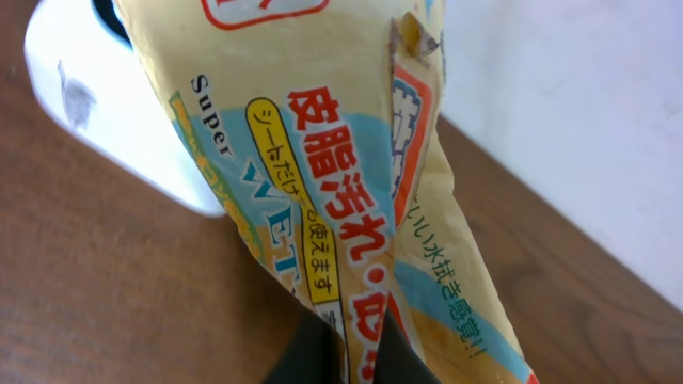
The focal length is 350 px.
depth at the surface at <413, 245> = 11.0 centimeters
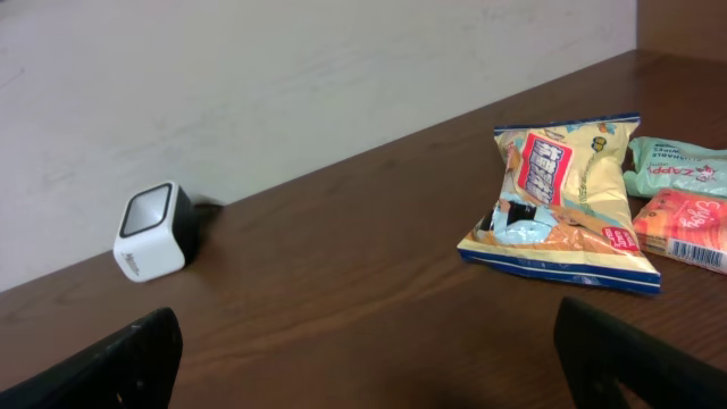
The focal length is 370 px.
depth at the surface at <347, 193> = 49.7 centimeters
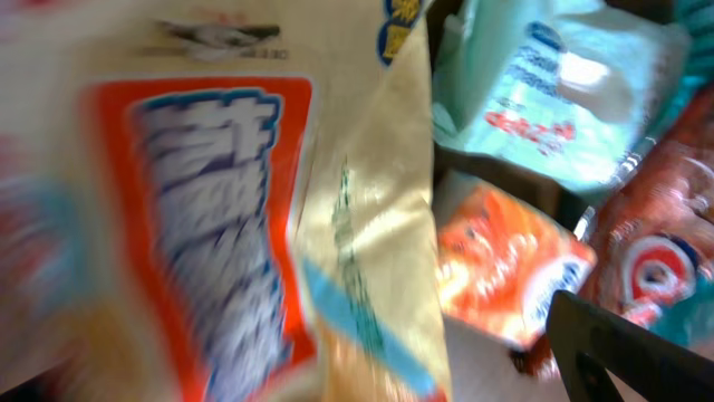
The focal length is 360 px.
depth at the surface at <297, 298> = 10.4 centimeters
